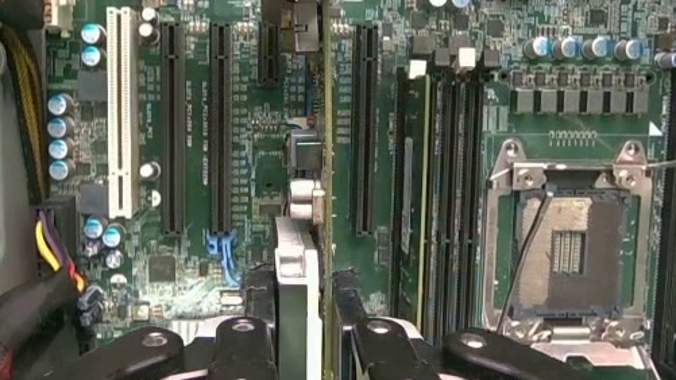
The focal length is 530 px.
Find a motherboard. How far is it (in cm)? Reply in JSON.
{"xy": [495, 109], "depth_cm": 23.3}
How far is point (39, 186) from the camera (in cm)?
22.3
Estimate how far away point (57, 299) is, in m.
0.174
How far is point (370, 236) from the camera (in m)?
0.235
